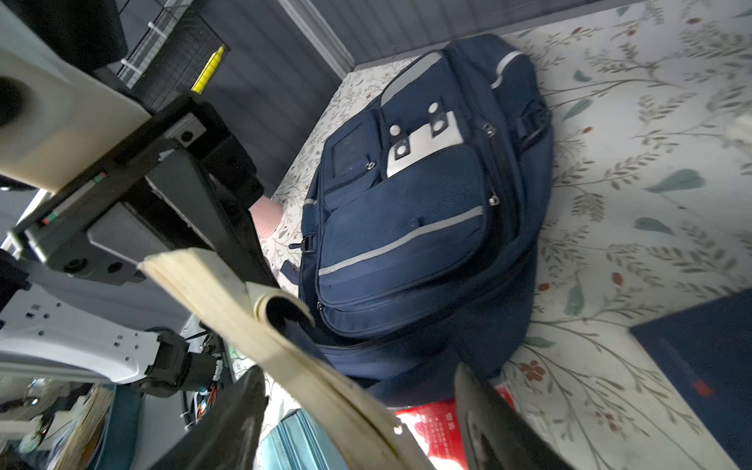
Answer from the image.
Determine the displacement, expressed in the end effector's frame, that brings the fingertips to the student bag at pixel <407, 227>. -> 0.055 m right / 0.049 m down / 0.212 m forward
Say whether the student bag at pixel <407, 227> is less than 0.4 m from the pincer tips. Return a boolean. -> true
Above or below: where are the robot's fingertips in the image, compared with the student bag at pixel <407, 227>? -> below
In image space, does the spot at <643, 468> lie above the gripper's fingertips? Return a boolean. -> false
